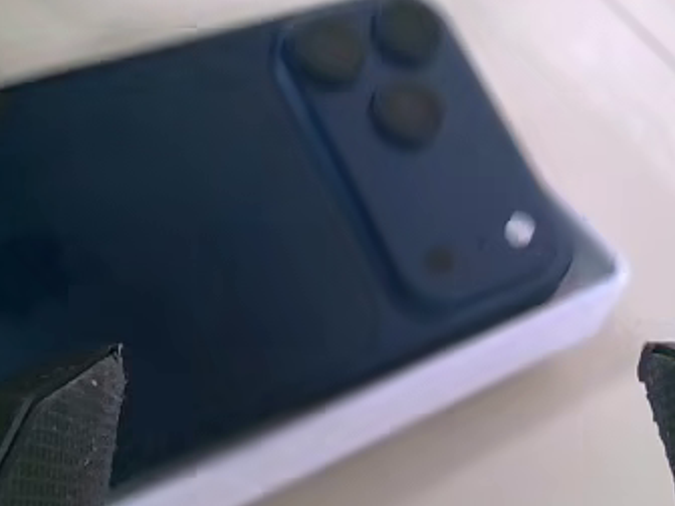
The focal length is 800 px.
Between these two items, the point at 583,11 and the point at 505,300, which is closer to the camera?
the point at 505,300

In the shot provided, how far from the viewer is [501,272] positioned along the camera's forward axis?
0.520ft

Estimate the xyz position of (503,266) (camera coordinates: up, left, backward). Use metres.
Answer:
(-0.003, -0.033, -0.160)

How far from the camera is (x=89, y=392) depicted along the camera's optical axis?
0.283 ft

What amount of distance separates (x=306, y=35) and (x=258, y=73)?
0.015m

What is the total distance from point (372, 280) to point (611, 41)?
0.499 ft

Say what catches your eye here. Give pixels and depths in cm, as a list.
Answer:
- shallow white box (346, 440): 14.9 cm

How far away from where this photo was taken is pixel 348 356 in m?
0.143

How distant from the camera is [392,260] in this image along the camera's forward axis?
15.5 centimetres

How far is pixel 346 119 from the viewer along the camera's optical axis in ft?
0.562

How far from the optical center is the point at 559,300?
166 millimetres

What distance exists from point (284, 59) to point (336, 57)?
1.1 centimetres

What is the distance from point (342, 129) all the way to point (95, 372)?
0.312ft

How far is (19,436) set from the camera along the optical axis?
0.070 metres

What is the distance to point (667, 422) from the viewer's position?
95 mm

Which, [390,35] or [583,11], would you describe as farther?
[583,11]

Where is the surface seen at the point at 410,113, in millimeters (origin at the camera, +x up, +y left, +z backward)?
(30, -16, -174)

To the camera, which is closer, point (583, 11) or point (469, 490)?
point (469, 490)
